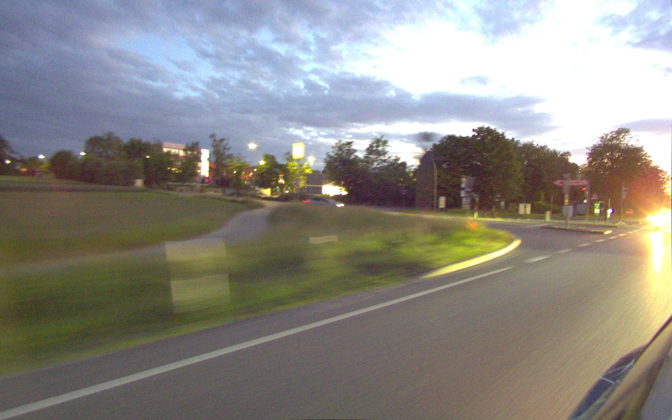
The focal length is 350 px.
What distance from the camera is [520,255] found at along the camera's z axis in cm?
1063

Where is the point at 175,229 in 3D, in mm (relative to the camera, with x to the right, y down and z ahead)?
(-6804, 979, 15125)

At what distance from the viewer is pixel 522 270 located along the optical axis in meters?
8.11

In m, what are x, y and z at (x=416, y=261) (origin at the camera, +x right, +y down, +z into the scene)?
(1.99, 1.26, 8.12)

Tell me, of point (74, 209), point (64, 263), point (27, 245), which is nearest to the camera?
point (64, 263)

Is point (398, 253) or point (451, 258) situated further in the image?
point (398, 253)

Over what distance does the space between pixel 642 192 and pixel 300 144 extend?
7066 centimetres

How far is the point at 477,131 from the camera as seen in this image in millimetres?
55442

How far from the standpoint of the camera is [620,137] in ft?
224

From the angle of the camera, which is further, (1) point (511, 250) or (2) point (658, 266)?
(1) point (511, 250)

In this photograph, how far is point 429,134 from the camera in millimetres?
9283

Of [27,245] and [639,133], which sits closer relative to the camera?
[27,245]

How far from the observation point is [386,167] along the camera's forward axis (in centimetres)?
6329

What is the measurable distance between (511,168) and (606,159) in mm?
31608

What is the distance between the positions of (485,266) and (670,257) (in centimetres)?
658

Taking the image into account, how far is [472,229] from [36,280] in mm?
13950

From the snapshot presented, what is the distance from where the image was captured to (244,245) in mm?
10265

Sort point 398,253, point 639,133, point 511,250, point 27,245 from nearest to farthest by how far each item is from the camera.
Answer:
point 398,253 < point 27,245 < point 511,250 < point 639,133

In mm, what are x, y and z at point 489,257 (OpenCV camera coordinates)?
(4453, 1391, 9786)

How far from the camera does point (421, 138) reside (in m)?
9.41

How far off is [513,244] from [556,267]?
3934 millimetres

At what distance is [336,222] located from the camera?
21174mm

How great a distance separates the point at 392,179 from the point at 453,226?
48292 mm
